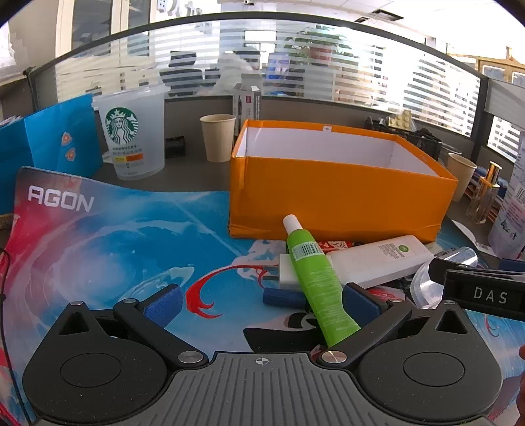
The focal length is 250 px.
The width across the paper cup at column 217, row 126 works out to 0.06 metres.
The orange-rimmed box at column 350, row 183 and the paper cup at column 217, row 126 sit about 0.30 metres from each other.
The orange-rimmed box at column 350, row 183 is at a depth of 0.25 metres.
